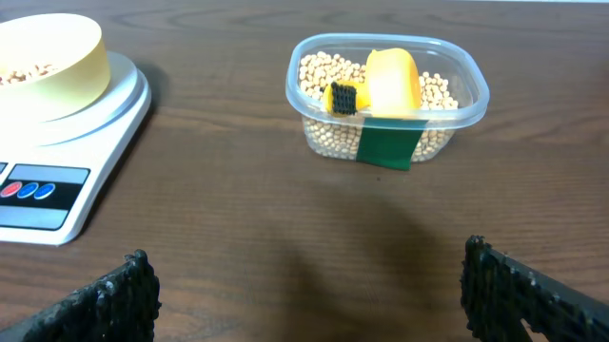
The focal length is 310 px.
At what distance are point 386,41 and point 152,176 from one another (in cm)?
24.9

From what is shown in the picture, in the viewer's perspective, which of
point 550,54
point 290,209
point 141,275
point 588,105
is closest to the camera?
point 141,275

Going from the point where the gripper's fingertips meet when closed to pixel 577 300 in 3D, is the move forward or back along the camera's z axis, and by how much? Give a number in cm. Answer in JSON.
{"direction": "back", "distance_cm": 3.4}

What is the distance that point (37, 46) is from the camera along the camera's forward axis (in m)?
0.300

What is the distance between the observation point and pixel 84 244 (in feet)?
0.763

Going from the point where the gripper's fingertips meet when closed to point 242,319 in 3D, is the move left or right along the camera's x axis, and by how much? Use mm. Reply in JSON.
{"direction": "left", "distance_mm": 38}

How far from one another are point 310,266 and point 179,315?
3.66 inches

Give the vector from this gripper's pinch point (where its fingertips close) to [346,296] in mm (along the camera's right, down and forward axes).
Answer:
(31, 52, 114)

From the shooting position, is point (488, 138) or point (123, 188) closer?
point (123, 188)

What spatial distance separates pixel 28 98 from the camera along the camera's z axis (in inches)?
9.22

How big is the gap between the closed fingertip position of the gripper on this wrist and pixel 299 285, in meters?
0.127

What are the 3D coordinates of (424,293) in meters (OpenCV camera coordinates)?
(0.085, 0.085, 0.210)

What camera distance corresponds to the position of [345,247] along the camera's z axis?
23.2 cm

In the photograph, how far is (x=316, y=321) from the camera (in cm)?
19.9

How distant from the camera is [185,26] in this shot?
46.1cm

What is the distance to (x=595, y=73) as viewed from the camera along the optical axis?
383 millimetres

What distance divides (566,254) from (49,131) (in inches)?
16.74

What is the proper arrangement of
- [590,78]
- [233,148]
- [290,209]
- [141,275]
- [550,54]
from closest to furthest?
[141,275]
[290,209]
[233,148]
[590,78]
[550,54]

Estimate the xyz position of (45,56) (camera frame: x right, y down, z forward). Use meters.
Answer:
(-0.257, -0.113, 0.306)

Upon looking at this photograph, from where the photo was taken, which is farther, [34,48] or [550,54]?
[550,54]

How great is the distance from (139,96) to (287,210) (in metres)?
0.197

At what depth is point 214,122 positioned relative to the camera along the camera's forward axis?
1.056 feet

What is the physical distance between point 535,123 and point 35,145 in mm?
480

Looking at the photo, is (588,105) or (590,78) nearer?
(588,105)

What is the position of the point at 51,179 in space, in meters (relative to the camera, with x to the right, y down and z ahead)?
(-0.203, 0.008, 0.248)

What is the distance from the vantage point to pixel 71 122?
26.7 cm

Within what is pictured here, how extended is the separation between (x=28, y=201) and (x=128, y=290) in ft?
0.747
